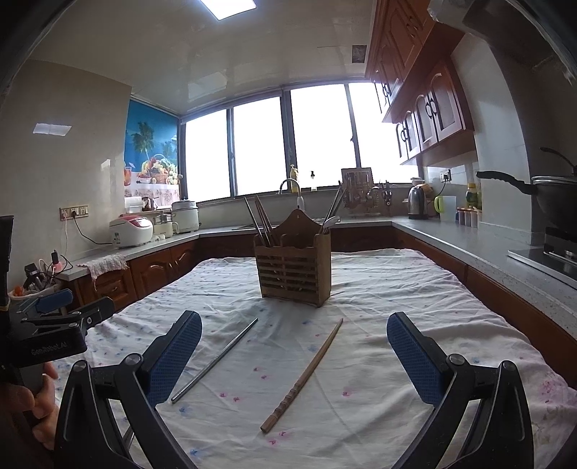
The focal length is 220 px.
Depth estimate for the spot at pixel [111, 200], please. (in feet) The camera depth at the spot at pixel [111, 200] is 4.1 ft.
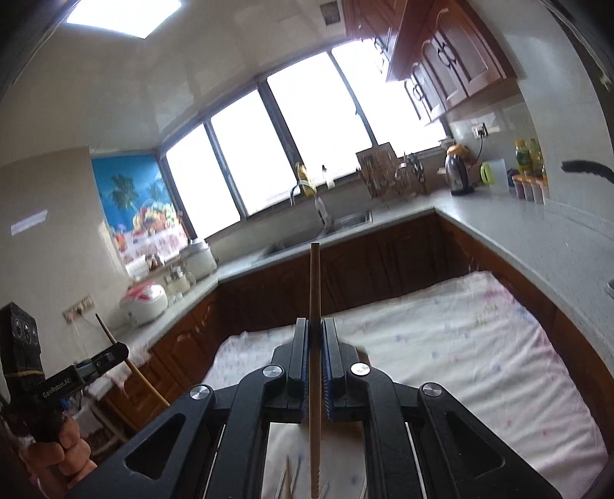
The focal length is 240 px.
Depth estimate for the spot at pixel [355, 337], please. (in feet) The camera depth at the spot at pixel [355, 337] is 1.6 ft.
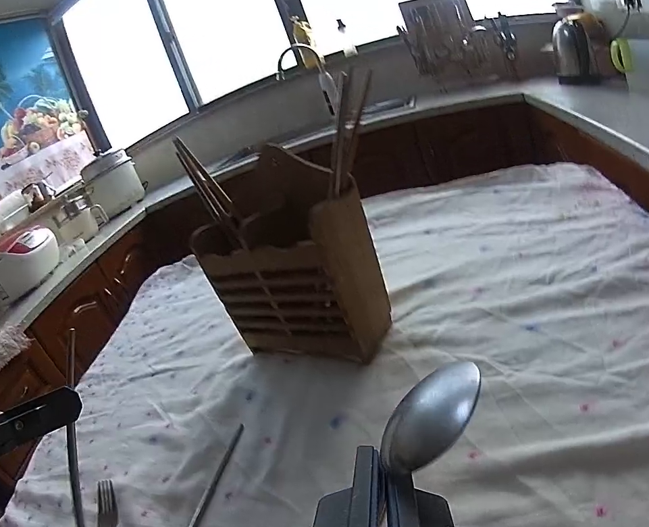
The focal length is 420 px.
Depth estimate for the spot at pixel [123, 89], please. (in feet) The camera depth at the spot at pixel [123, 89] is 6.6 ft.
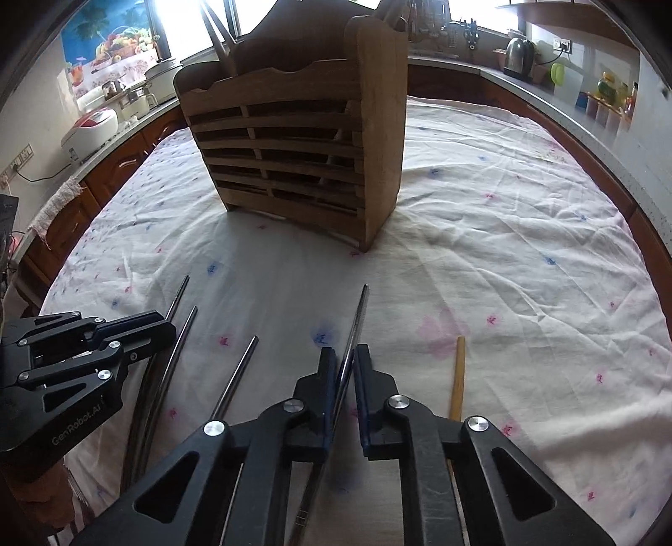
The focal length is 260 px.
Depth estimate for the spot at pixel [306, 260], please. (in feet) The camera depth at the spot at pixel [306, 260] is 0.5 ft.
